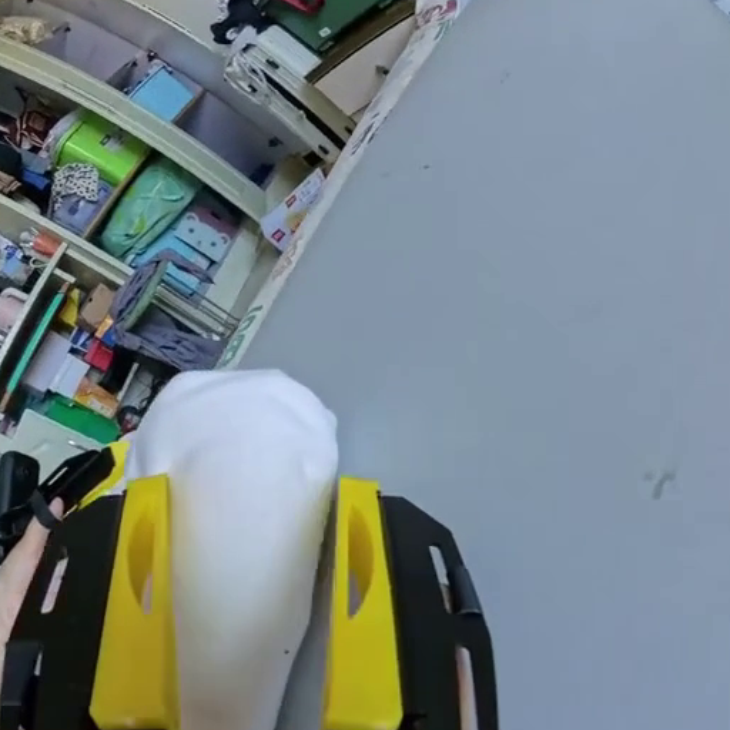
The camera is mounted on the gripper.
Distance of pixel (x=81, y=238) from the lens?
Answer: 1.86 meters
I want to know how far pixel (x=100, y=404) is from the camera.
Answer: 2.10 meters
how far is it pixel (x=39, y=331) to pixel (x=81, y=238)
Answer: 0.56 meters
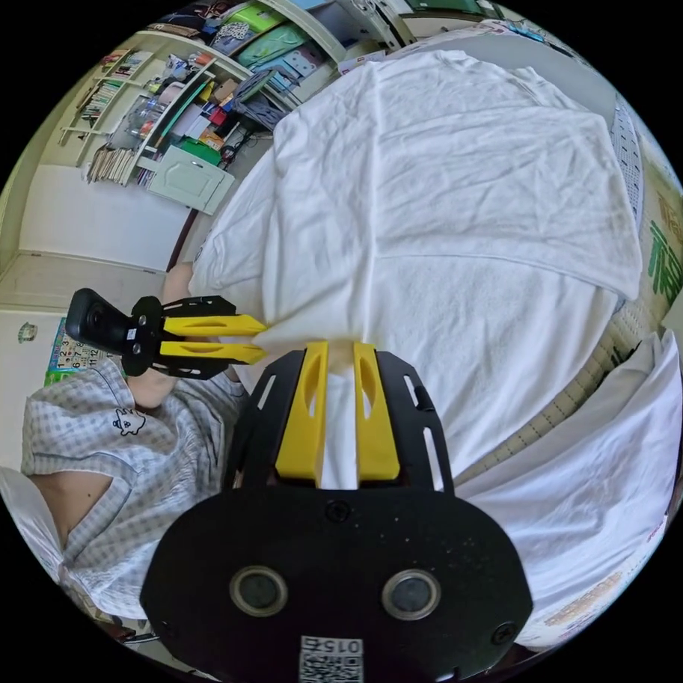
Distance of pixel (x=374, y=210) from the lens?
Answer: 0.21 meters
I want to know how far pixel (x=513, y=305) is from the camera.
Answer: 0.15 meters
how far is it pixel (x=518, y=250) to pixel (x=374, y=210)
Answer: 0.15 meters
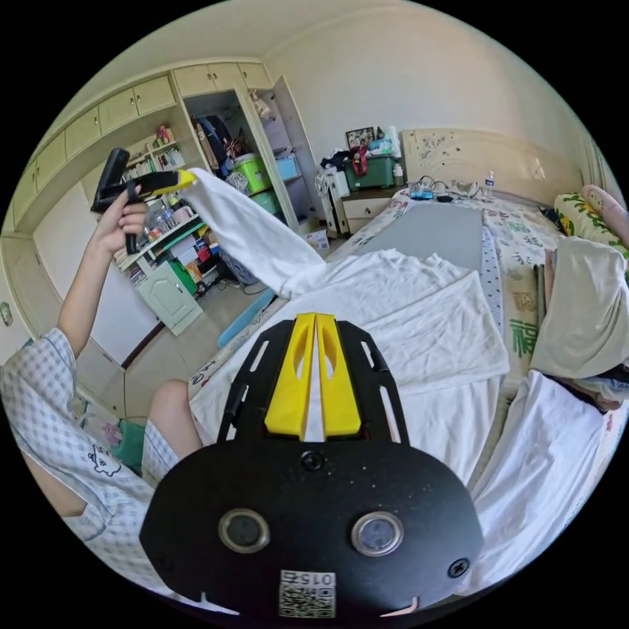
Distance of pixel (x=310, y=169) from the lens?
Answer: 2.25 meters
I want to know how far pixel (x=280, y=179) is from the camera.
Answer: 2.11 meters
how far is it pixel (x=310, y=169) to pixel (x=438, y=297)
Answer: 2.90 meters
